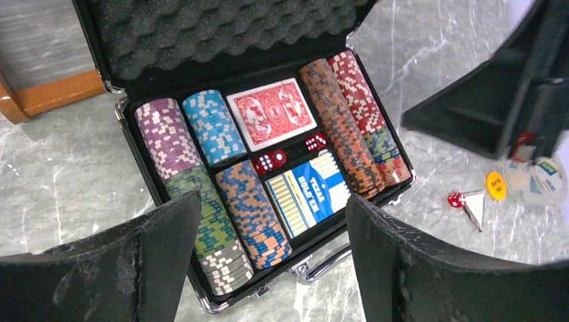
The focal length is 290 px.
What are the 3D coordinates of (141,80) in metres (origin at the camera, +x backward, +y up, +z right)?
(-0.255, 0.073, -0.126)

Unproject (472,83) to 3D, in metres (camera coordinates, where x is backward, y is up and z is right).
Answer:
(-0.197, 0.054, 0.130)

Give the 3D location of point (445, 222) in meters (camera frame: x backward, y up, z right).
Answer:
(-0.432, -0.089, 0.243)

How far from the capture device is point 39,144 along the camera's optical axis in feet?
0.819

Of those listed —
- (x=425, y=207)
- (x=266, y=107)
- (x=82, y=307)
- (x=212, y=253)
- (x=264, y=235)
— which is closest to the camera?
(x=82, y=307)

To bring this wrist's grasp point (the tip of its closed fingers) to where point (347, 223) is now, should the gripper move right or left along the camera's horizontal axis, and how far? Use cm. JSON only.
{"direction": "right", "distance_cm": 3.8}

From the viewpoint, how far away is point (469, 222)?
45.3cm

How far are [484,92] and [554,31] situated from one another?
0.047 meters

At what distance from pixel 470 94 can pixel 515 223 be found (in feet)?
1.434

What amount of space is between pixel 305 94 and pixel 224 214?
17.3 centimetres

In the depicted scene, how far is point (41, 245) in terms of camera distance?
23.5 cm

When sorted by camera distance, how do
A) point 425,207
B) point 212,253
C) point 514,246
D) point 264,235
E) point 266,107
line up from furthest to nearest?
point 514,246 > point 425,207 > point 266,107 > point 264,235 > point 212,253

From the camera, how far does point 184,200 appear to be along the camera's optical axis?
125 mm

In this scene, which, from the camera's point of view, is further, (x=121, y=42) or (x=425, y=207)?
(x=425, y=207)

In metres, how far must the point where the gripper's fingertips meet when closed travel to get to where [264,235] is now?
0.127

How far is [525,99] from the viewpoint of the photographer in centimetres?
17.1

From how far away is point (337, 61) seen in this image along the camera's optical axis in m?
0.357

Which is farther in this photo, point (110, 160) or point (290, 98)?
point (290, 98)

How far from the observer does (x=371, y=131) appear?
354mm

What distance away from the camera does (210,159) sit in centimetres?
27.1

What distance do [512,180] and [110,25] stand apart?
2.054 ft

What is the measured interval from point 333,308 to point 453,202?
0.258 m

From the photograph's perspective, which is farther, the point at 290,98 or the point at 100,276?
the point at 290,98

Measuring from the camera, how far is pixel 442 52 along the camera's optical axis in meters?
0.526

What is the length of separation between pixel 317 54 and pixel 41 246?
0.333 m

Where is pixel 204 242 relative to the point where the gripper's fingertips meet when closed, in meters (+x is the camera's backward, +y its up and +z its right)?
(-0.096, -0.050, -0.061)

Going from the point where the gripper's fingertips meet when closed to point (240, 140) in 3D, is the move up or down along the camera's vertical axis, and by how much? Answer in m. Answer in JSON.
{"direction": "up", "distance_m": 0.039}
